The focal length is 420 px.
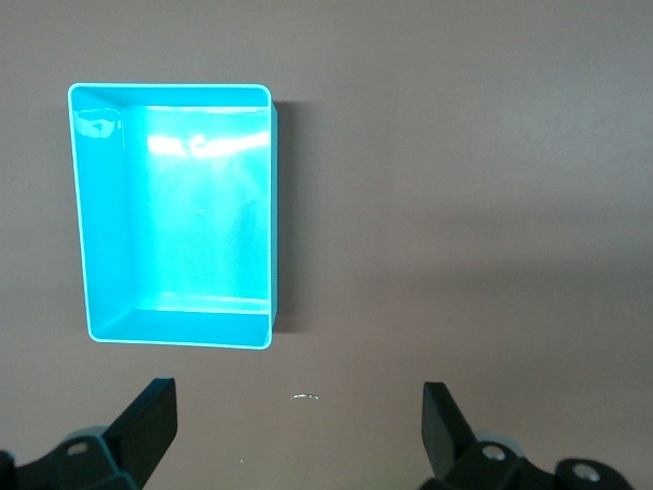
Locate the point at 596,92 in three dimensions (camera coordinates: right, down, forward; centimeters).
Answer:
(35.8, -20.3, 55.1)

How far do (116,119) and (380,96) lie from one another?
362 mm

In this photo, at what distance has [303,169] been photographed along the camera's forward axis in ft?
1.921

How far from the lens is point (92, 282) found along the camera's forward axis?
21.00 inches

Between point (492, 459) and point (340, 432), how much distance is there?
0.605 meters

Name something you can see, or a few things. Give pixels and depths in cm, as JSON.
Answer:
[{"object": "bin", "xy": [85, 244], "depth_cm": 52.0}]

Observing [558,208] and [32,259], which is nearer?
[558,208]

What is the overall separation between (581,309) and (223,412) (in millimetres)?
564

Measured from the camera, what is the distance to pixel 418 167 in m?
0.578

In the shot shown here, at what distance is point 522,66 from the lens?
54.9 cm

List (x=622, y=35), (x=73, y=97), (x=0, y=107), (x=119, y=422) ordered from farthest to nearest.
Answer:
(x=0, y=107) → (x=622, y=35) → (x=73, y=97) → (x=119, y=422)

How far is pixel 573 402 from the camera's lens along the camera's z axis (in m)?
0.630

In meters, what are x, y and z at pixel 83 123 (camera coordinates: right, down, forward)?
(-0.297, -0.149, 0.509)

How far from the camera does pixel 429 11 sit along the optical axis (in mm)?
542

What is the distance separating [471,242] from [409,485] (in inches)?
15.96

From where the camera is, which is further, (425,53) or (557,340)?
(557,340)

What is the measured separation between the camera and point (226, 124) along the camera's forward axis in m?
0.580

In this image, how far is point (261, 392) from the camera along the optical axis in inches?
25.57
